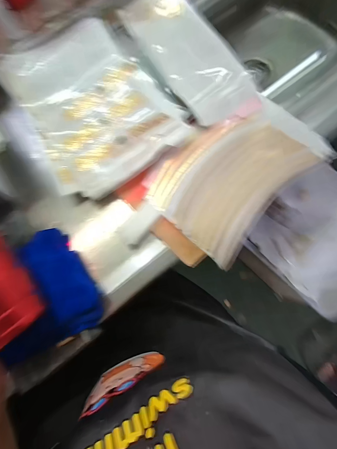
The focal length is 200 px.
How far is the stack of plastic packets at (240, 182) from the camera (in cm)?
30.8
